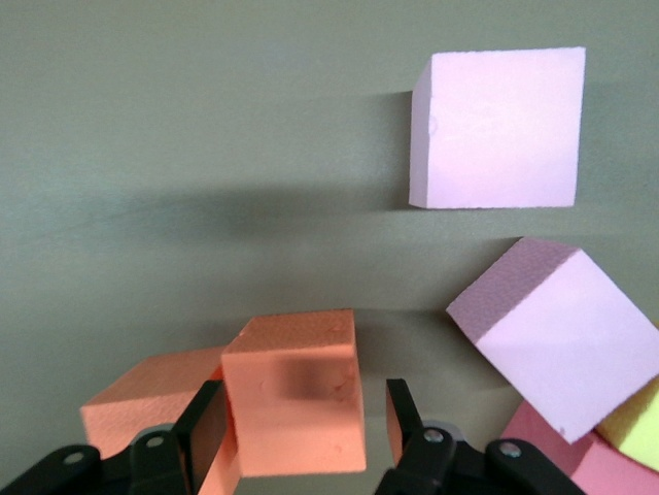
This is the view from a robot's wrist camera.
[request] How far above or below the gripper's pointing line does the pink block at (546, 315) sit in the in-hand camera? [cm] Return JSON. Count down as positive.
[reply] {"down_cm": -3.2}
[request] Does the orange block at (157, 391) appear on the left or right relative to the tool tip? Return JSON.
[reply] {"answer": "left"}
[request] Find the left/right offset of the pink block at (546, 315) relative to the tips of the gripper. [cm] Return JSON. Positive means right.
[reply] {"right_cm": 10.0}
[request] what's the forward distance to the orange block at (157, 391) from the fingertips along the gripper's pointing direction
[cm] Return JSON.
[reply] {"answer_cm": 2.3}
